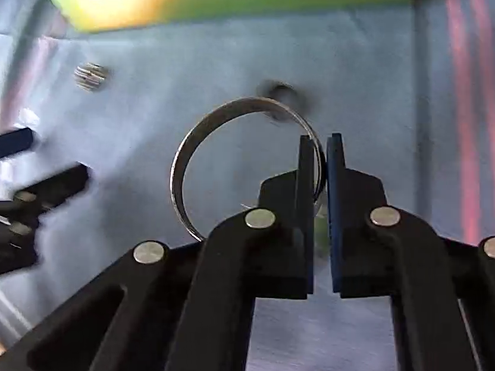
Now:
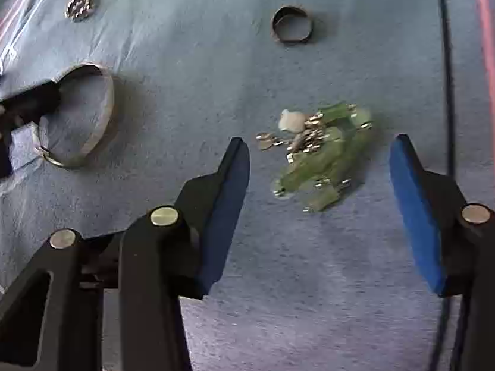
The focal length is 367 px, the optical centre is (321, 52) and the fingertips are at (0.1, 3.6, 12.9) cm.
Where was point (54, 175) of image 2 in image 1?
[78, 247]
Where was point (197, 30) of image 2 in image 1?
[195, 104]
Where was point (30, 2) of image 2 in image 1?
[45, 66]
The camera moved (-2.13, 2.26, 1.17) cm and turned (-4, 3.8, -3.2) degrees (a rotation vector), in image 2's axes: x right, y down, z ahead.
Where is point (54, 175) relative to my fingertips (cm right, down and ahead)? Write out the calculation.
Same point in image 1: (78, 247)
Lens distortion: too large to triangulate
Estimated depth ~ 13.8 cm
Right of the camera ~ -13.2 cm
Down from the camera ~ 6.0 cm
From the fingertips = (right, down, depth) - fingertips = (-13.2, 6.0, 13.8) - (0.1, 3.6, 12.9) = (-13.3, 2.4, 0.9) cm
Would the fingertips close on that exact spot? no
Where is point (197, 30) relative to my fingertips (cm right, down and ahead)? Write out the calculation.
Same point in image 1: (195, 104)
Lens distortion: too large to triangulate
Estimated depth ~ 18.1 cm
Right of the camera ~ -6.4 cm
Down from the camera ~ -1.1 cm
From the fingertips = (right, down, depth) - fingertips = (-6.4, -1.1, 18.1) - (0.1, 3.6, 12.9) = (-6.5, -4.7, 5.2) cm
Would the fingertips close on that exact spot? no
